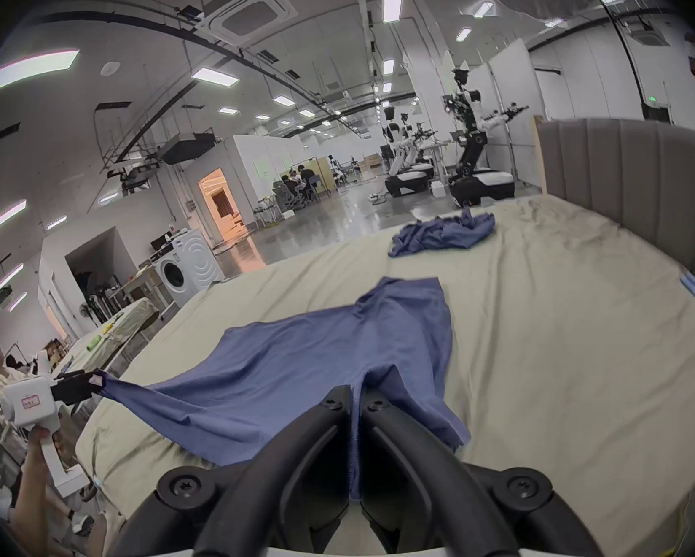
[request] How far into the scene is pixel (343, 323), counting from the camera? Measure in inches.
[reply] around 19.6 inches
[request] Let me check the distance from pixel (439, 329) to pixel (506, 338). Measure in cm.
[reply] around 11.8 centimetres
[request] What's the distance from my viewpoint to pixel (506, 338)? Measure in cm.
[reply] around 32.7 centimetres
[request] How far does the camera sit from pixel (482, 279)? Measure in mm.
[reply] around 483 millimetres
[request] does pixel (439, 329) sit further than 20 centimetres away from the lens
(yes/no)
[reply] yes
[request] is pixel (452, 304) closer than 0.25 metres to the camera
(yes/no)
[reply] no
